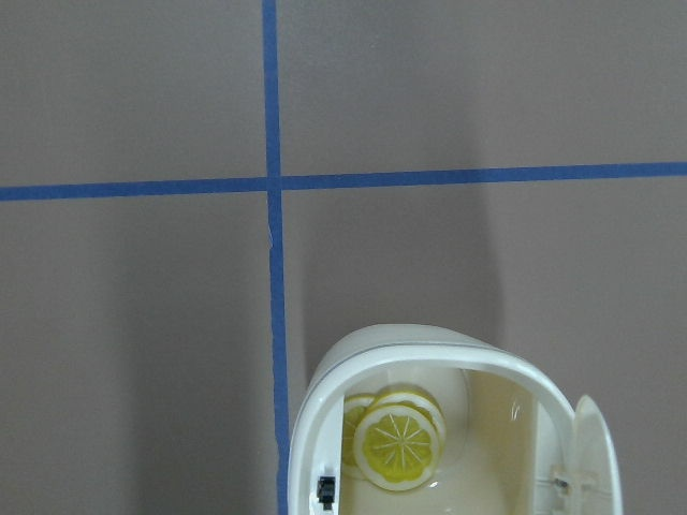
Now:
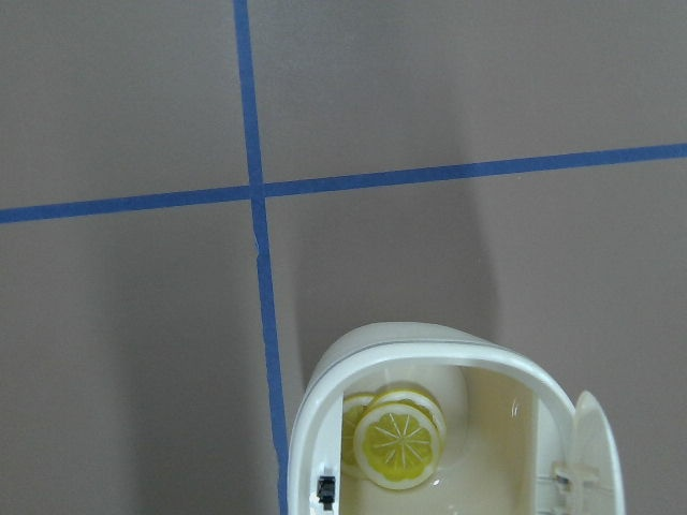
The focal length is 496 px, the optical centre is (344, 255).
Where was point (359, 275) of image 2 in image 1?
[369, 272]
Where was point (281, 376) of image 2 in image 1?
[286, 367]
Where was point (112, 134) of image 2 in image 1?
[134, 118]
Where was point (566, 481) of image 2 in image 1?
[564, 484]
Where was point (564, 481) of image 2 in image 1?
[562, 484]
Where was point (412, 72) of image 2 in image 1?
[435, 74]
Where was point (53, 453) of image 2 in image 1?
[56, 429]
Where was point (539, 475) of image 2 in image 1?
[538, 478]
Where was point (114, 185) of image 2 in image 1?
[133, 168]
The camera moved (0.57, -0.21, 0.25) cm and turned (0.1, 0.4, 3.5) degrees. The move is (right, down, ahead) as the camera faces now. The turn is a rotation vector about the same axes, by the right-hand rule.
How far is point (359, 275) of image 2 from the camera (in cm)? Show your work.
Match in image 1: (369, 272)
Lens distortion: small
Corrected for the turn = (369, 272) rotated by (-0.1, -0.4, -3.5) degrees = (367, 271)
Disparity in x = 367 - 359 = 8 px, too small to triangulate
Depth by eye ≈ 35.4 cm
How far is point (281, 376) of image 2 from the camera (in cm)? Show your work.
Match in image 1: (286, 367)
Lens distortion: small
Corrected for the turn = (286, 367) rotated by (-0.1, -0.4, -3.5) degrees = (289, 371)
Disparity in x = 289 - 281 = 8 px, too small to triangulate
Depth by eye ≈ 35.2 cm
